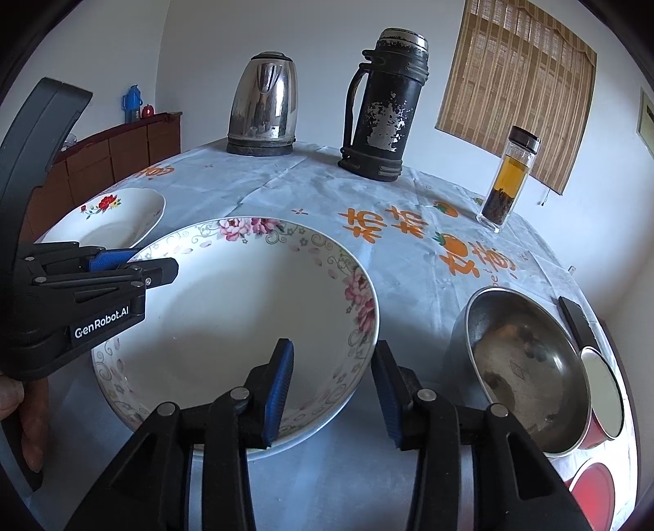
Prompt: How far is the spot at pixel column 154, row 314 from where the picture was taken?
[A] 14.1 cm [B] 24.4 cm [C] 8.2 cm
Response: A

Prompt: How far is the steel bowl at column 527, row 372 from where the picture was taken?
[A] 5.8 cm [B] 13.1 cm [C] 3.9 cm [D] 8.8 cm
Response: B

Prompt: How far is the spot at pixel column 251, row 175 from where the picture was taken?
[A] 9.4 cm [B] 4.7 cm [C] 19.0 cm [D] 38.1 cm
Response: D

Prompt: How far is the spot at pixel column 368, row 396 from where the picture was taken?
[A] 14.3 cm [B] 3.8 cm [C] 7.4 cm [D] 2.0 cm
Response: A

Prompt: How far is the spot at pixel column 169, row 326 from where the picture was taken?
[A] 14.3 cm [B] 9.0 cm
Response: A

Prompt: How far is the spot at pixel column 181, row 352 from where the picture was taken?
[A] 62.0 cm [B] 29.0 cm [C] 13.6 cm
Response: C

